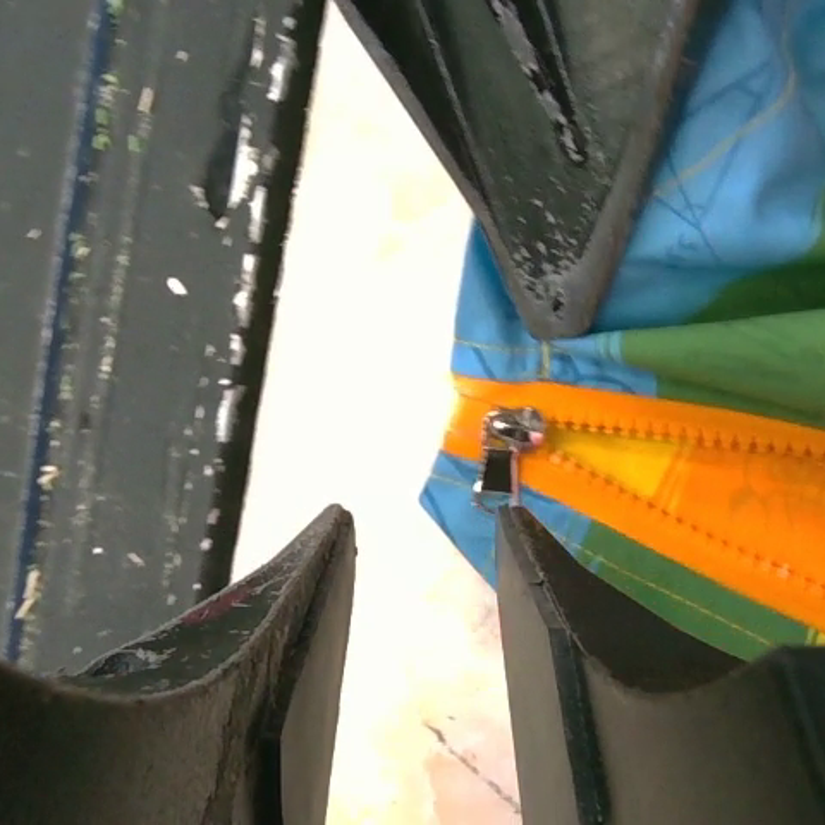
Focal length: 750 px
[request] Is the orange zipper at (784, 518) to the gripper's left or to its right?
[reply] Right
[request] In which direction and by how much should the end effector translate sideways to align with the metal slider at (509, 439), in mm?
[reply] Right: 17 mm
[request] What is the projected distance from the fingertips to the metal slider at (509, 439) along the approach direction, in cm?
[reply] 1.8 cm
